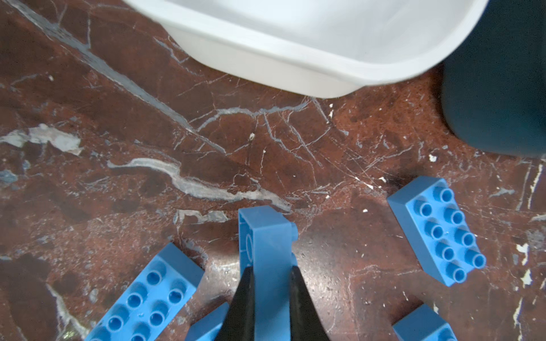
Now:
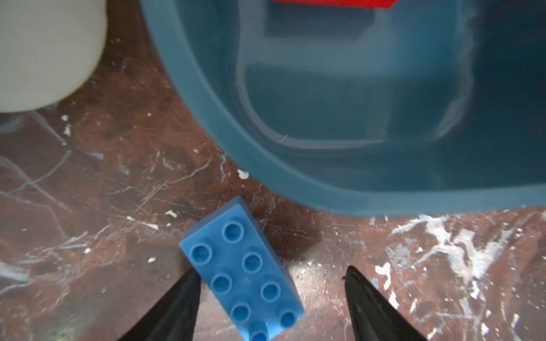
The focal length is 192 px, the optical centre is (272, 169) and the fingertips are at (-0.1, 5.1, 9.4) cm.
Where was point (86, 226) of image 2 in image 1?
[330, 179]
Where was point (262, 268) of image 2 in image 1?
[464, 222]
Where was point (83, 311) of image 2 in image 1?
[317, 239]
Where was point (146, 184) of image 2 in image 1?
[371, 156]
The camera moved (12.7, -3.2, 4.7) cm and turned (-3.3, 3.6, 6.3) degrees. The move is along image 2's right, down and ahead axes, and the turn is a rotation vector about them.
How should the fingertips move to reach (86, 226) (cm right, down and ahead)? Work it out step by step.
Match in image 1: (330, 179)
Lens distortion: small
Without the rotation = (330, 179) rotated by (3.3, -3.6, -6.3) degrees = (317, 162)
Parallax in x = 317 - 86 = 231 px
Pixels from centre = 317 - 272 = 45 px
Depth = (focal length × move right - pixels from centre × move ahead) / parallax = (192 × 12.7 - 45 × 4.7) / 231 = (2438.4 - 211.5) / 231 = 2226.9 / 231 = 9.6 cm
Right of the camera ≈ -9.4 cm
Down from the camera ≈ 2.7 cm
From the fingertips = (right, down, depth) - fingertips = (-9.4, 2.7, 9.6) - (-0.1, 5.1, 9.4) = (-9.3, -2.4, 0.2) cm
Is that point where the fingertips would close? no
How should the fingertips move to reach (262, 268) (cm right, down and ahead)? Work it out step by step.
Match in image 1: (464, 222)
Lens distortion: small
Without the rotation = (464, 222) rotated by (3.3, -3.6, -6.3) degrees = (443, 188)
Parallax in x = 443 - 262 = 181 px
Pixels from centre = 443 - 272 = 171 px
Depth = (focal length × move right - pixels from centre × move ahead) / parallax = (192 × 12.7 - 171 × 4.7) / 181 = (2438.4 - 803.7) / 181 = 1634.7 / 181 = 9.0 cm
Right of the camera ≈ -0.5 cm
Down from the camera ≈ 4.4 cm
From the fingertips = (right, down, depth) - fingertips = (-0.5, 4.4, 9.0) - (-0.1, 5.1, 9.4) = (-0.4, -0.7, -0.4) cm
Is that point where the fingertips would close? yes
